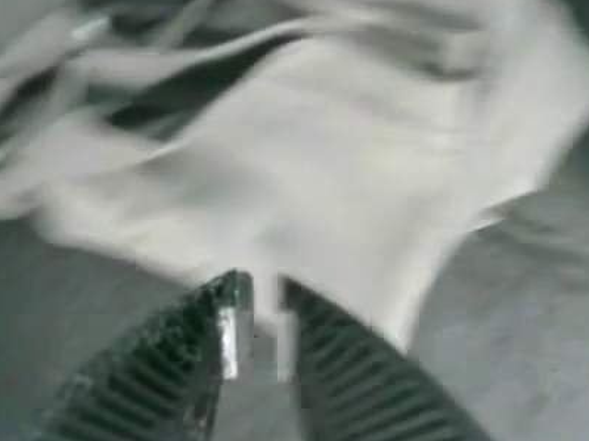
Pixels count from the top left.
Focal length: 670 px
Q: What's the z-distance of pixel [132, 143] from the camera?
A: about 184 millimetres
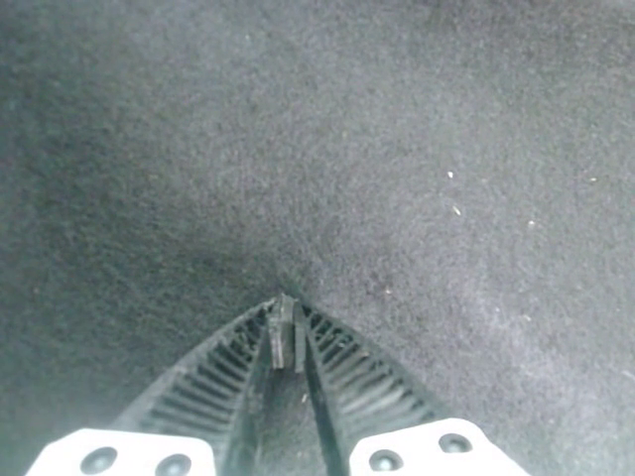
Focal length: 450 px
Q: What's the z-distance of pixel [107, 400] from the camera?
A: about 121 millimetres
